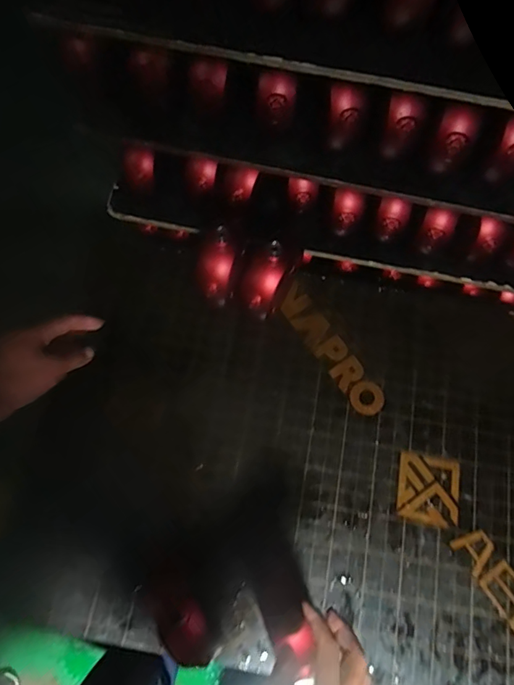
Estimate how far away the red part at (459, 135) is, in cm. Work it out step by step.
Endpoints: (464, 105), (444, 173)
True span ~ 9.2 cm
Span in pixels = sqrt((464 - 444)**2 + (173 - 105)**2) = 71 px
Focal length ~ 490 px
Depth = focal length * true span / span in pixels = 490 * 9.2 / 71 = 63.5 cm
